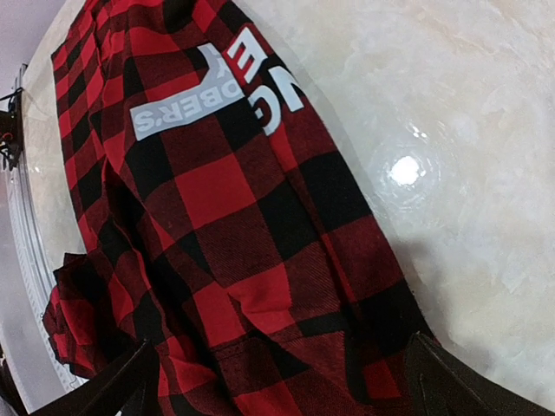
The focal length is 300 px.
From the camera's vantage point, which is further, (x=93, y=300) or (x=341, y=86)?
(x=93, y=300)

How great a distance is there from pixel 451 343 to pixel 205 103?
21.2 cm

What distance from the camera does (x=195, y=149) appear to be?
176 millimetres

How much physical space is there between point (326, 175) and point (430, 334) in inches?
4.02

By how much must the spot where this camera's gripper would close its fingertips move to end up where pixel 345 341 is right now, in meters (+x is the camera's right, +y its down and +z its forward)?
(0.027, 0.004, 0.020)

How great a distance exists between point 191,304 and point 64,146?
26.1cm

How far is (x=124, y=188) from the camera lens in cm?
22.8

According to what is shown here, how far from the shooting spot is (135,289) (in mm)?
197

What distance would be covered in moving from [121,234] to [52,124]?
0.275 m

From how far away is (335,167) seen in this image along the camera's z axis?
0.151 meters

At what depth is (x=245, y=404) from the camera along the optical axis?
0.507 feet

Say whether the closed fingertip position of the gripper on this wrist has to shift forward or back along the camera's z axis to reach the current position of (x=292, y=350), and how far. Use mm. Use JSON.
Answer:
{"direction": "forward", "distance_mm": 37}

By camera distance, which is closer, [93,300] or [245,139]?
[245,139]

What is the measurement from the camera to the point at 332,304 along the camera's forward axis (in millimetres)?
120

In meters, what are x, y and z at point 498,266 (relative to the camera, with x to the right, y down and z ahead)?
(0.119, 0.032, 0.128)

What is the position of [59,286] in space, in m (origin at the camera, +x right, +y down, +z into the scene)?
(-0.176, 0.064, 0.187)

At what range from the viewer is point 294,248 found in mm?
144

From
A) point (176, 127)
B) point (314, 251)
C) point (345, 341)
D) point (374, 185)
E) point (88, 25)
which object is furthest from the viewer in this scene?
point (88, 25)

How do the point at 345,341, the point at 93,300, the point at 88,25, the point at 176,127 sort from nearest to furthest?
the point at 345,341, the point at 176,127, the point at 93,300, the point at 88,25

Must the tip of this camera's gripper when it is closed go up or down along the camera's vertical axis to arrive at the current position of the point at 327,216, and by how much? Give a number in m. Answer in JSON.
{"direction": "up", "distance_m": 0.048}

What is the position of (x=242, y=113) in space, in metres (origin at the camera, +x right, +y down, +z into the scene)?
(-0.023, -0.058, 0.178)

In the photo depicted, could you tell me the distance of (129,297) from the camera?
0.211 meters

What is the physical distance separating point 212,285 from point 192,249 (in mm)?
37

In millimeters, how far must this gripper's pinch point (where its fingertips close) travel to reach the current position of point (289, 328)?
37

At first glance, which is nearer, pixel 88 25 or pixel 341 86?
pixel 341 86

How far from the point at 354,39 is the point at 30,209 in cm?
48.5

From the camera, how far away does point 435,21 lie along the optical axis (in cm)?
14.5
